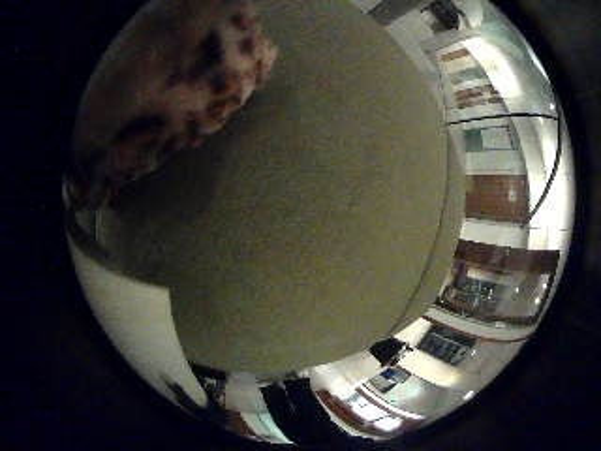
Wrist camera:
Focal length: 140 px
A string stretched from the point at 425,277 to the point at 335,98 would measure 443 millimeters.
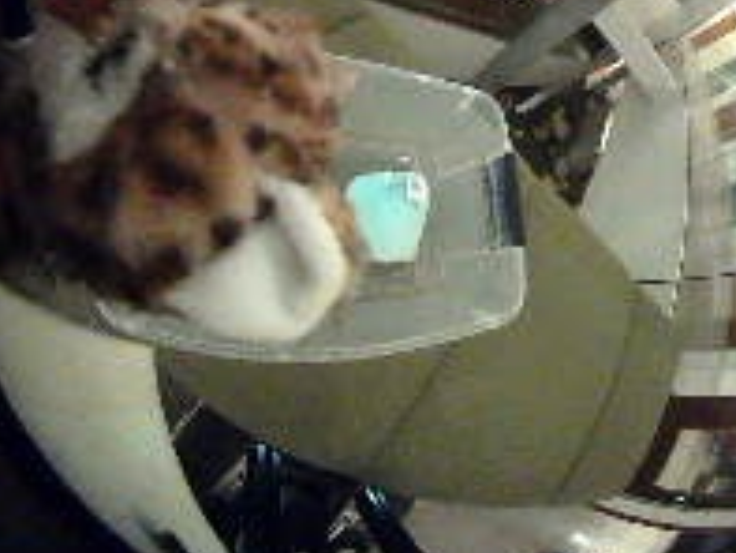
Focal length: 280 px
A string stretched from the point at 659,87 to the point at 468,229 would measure 5601 millimeters.
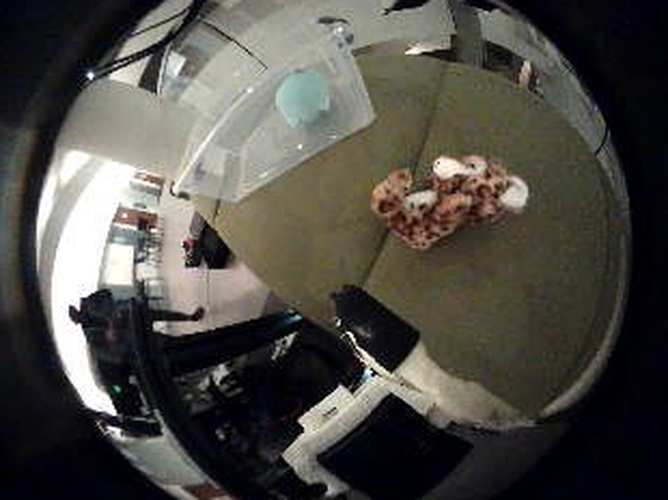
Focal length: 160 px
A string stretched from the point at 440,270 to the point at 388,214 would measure 120 millimeters.
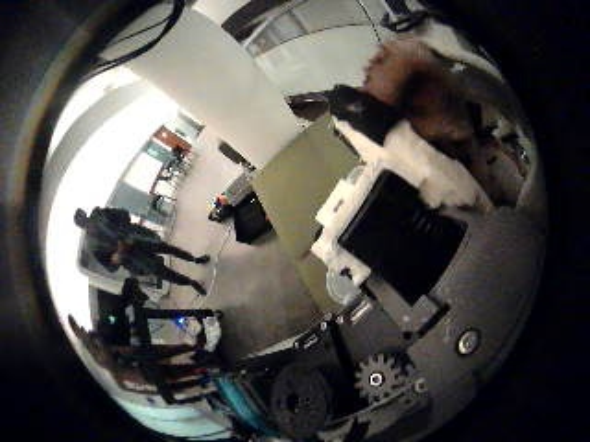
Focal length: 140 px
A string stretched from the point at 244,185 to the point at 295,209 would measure 1014 millimeters.
